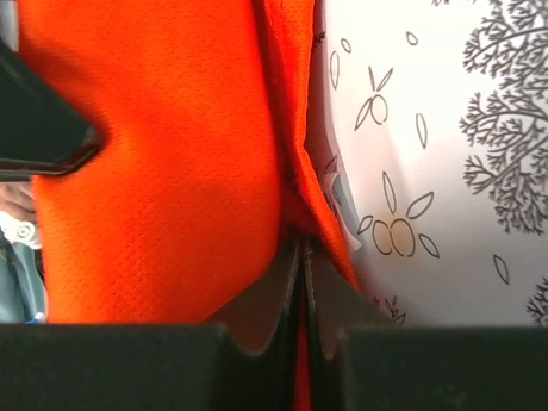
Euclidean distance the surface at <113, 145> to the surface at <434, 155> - 7 cm
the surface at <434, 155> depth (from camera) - 10 cm
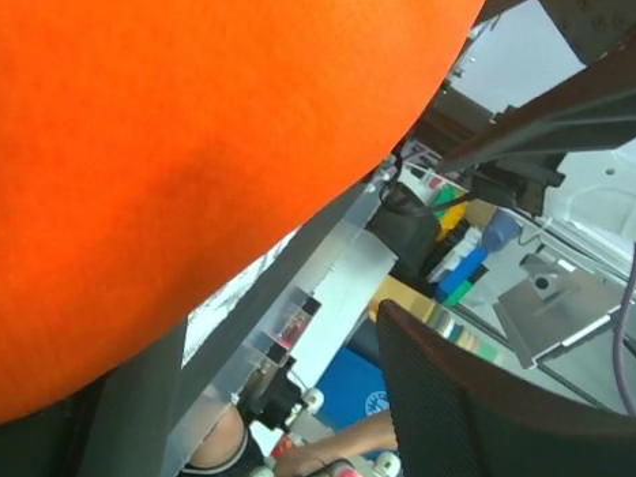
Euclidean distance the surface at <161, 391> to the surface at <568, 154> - 44 cm
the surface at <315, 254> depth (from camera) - 51 cm
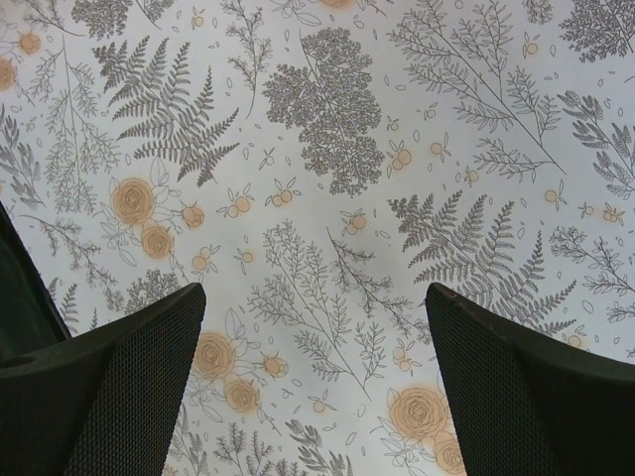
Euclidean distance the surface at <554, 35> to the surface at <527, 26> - 2 cm
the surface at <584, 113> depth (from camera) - 27 cm
